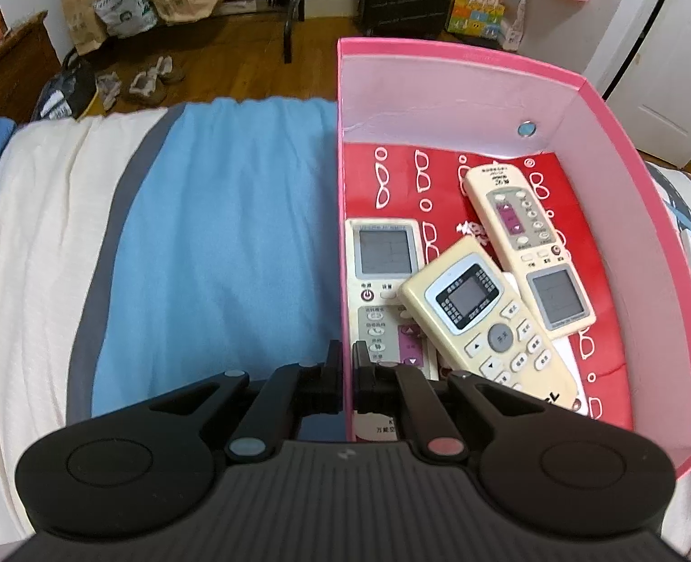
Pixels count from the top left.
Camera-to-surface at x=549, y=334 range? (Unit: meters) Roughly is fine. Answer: approx. 0.18 m
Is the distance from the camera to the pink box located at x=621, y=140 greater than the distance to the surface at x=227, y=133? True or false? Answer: false
